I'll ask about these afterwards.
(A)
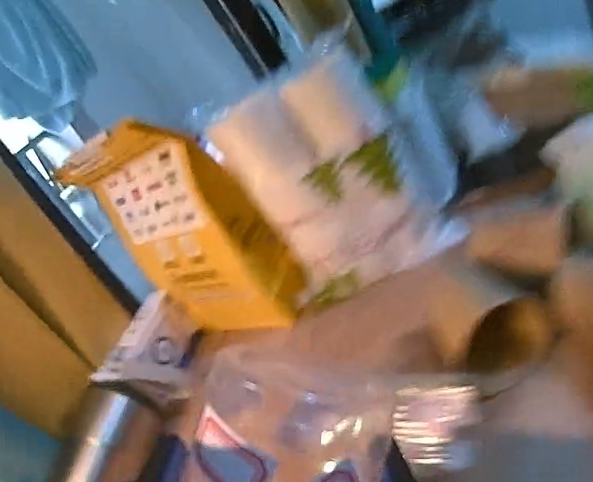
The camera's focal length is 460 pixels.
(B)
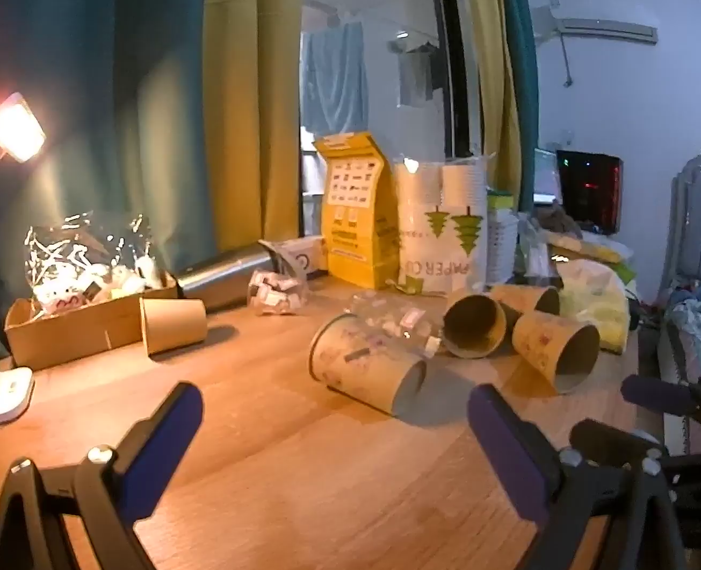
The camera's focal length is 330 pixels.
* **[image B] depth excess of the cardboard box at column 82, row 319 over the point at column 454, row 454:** 9.1 cm
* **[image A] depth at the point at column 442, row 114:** 51.0 cm
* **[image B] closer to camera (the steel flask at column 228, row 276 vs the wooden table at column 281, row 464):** the wooden table
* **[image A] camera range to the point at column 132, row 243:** 48.0 cm
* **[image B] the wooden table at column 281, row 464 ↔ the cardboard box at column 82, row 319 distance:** 31.0 cm
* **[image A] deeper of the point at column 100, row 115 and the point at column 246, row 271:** the point at column 100, row 115
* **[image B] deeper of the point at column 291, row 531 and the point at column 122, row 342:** the point at column 122, row 342
